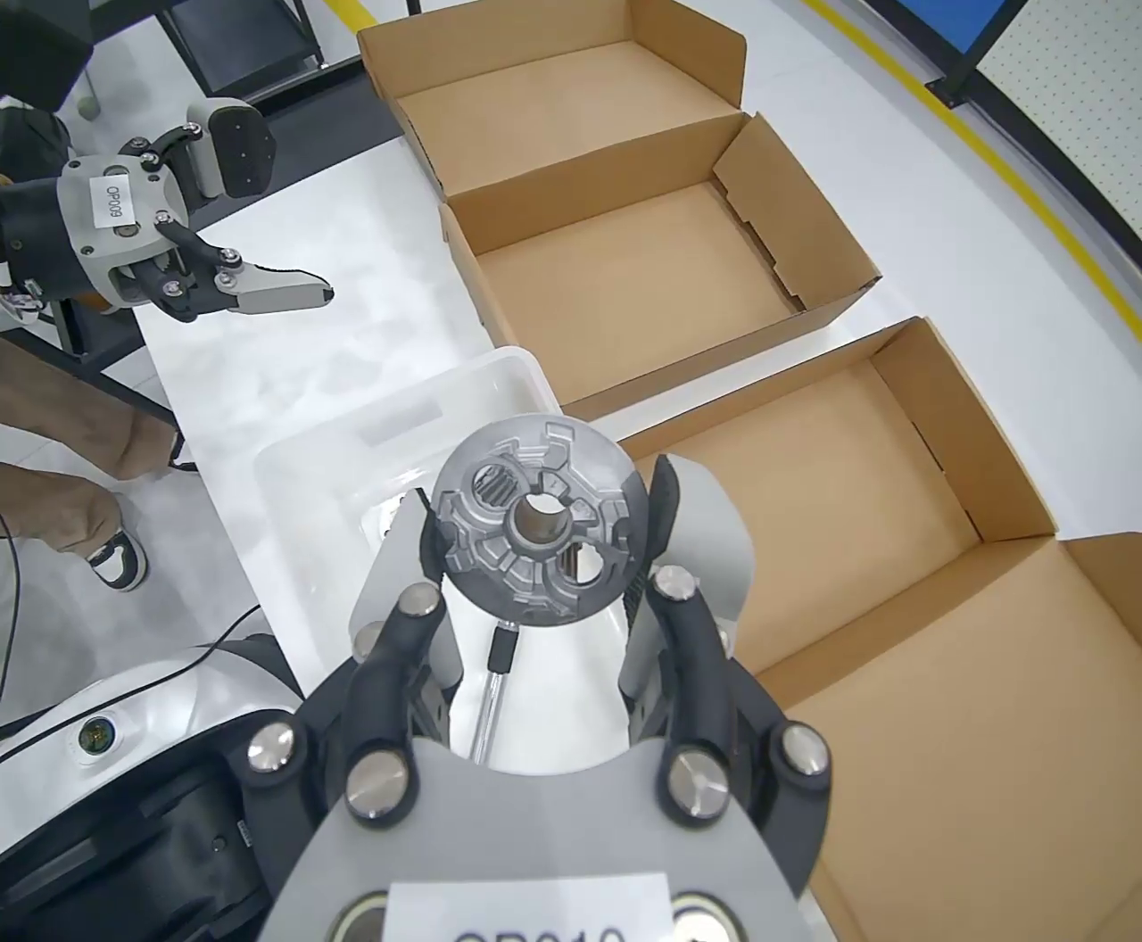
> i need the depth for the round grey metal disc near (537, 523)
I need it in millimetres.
111 millimetres
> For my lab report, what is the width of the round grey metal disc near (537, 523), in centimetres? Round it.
5 centimetres
